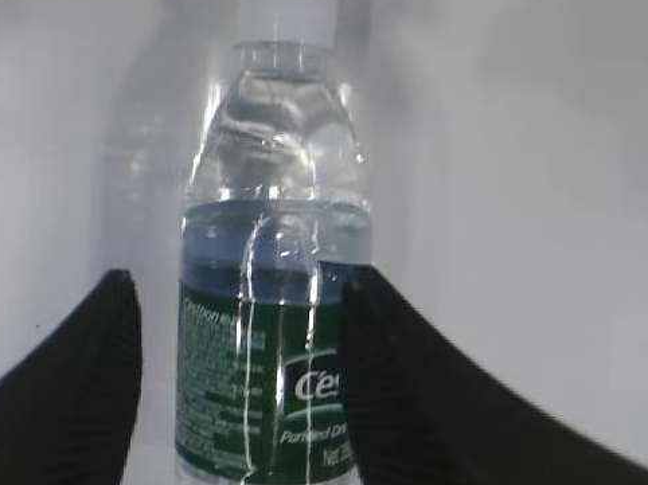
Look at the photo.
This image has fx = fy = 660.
end effector to the bottle axial:
6.6 cm
lateral correction for the bottle:
right
